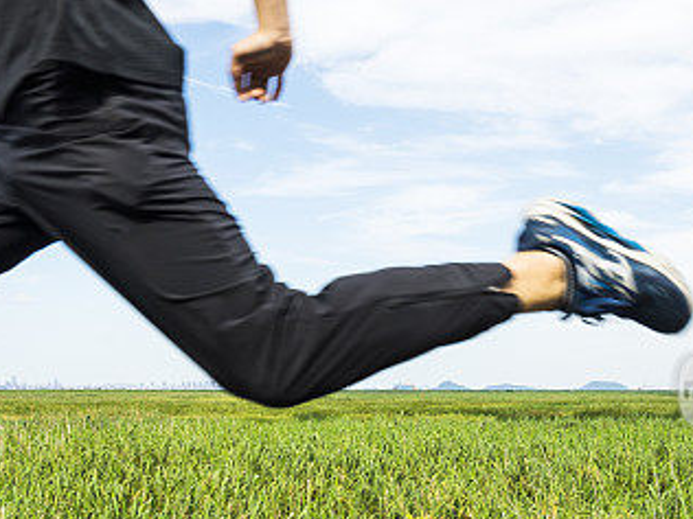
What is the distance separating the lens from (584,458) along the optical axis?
879 cm

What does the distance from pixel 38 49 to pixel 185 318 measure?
61cm

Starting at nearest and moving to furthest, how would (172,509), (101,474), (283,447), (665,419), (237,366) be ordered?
1. (237,366)
2. (172,509)
3. (101,474)
4. (283,447)
5. (665,419)

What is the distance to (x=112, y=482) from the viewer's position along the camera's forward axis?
266 inches

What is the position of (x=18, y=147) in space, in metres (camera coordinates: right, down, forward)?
(-0.68, -0.23, 2.36)

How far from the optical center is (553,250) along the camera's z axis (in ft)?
8.66

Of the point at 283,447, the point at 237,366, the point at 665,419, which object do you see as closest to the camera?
the point at 237,366

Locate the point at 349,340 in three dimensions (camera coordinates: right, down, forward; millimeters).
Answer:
(6, 173, 2384)

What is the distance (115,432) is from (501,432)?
441 centimetres

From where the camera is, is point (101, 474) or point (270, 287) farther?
point (101, 474)

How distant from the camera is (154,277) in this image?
7.66 ft

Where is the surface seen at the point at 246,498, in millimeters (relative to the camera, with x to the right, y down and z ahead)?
(-592, 1417, 6577)

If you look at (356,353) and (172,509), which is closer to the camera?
(356,353)

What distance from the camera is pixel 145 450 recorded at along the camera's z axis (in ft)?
28.5

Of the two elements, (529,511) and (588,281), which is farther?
(529,511)

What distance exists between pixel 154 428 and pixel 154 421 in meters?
1.86

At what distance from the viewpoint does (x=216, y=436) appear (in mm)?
10145

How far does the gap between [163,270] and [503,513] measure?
14.5 ft

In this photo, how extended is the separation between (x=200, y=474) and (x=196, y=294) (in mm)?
4956

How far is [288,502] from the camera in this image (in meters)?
6.61

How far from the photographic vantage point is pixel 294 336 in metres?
2.36

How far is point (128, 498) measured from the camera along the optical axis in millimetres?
6491

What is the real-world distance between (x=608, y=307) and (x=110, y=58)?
1239 millimetres
